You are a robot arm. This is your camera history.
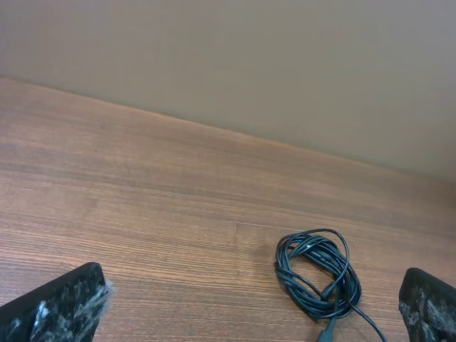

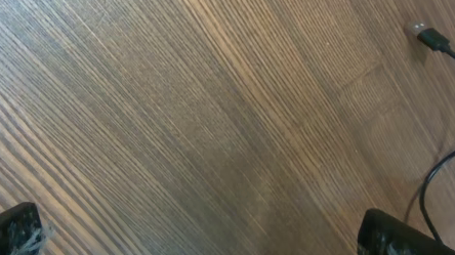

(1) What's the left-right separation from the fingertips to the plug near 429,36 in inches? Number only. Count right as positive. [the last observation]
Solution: 6.9
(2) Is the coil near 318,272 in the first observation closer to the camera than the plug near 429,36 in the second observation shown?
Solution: no
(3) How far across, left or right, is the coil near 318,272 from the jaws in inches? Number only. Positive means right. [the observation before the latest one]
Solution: 2.8
